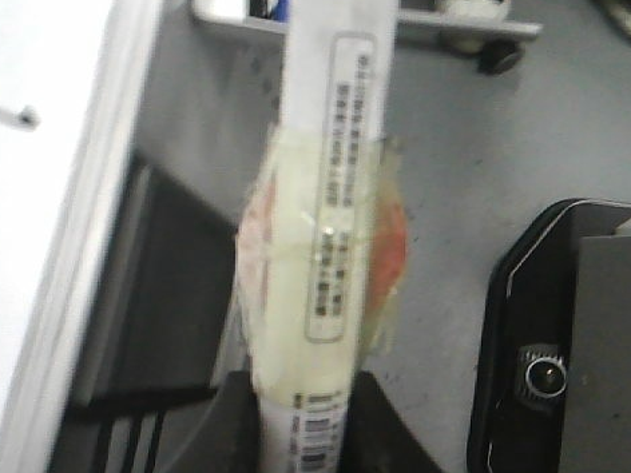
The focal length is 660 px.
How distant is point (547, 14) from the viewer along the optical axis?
1.15m

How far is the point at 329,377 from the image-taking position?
9.7cm

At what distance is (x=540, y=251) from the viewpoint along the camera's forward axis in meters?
0.94

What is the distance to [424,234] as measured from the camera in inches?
42.56

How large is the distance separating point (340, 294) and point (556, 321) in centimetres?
86.0

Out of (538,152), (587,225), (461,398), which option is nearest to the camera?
(587,225)

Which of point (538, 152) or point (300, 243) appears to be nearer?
point (300, 243)

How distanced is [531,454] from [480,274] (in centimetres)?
29.6

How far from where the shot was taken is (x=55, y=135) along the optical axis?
0.807 feet

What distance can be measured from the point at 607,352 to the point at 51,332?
0.65 m

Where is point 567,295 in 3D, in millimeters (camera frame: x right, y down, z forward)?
(337, 80, 894)

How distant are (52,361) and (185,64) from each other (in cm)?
23.0

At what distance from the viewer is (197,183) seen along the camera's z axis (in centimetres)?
45.2

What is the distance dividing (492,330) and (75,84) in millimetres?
828

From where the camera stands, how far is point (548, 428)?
0.85 m

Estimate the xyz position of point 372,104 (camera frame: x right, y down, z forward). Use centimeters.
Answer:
(0.8, -1.8, 9.1)

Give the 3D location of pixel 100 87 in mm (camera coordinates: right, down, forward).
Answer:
(-84, -58, 256)

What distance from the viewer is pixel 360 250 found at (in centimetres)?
9.8

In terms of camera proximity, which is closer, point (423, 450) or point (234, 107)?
point (423, 450)

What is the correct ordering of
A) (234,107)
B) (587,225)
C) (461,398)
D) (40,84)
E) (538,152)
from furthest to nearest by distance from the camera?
(538,152), (461,398), (587,225), (234,107), (40,84)

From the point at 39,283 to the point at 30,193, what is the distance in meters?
0.03

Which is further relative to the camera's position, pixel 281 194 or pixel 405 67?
pixel 405 67

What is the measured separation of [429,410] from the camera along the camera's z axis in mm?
1020
